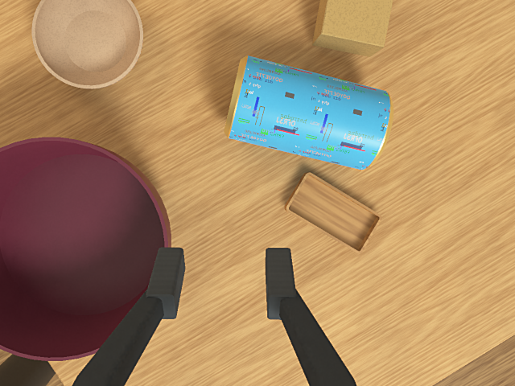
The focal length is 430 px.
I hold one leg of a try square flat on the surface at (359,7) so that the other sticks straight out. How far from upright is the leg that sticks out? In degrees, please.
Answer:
~0 degrees
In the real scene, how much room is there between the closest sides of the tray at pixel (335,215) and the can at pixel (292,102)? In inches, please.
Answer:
~0.6 inches
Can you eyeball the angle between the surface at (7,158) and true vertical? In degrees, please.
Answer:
~2 degrees
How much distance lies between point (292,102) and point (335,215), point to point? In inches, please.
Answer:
~4.8 inches
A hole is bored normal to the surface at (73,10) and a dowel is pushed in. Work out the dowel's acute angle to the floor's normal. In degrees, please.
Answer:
~40 degrees
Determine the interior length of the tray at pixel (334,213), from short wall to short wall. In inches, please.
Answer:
~3.0 inches
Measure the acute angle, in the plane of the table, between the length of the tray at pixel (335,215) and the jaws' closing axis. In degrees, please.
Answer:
~31 degrees
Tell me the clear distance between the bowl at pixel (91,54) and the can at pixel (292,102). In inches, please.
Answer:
~3.1 inches
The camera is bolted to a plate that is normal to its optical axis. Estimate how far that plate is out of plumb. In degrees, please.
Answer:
~83 degrees
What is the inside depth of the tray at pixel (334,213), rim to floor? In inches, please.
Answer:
~0.3 inches
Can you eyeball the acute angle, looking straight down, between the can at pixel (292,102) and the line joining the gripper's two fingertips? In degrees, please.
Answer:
~13 degrees
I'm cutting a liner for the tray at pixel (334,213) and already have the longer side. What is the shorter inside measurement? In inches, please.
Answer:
~1.4 inches
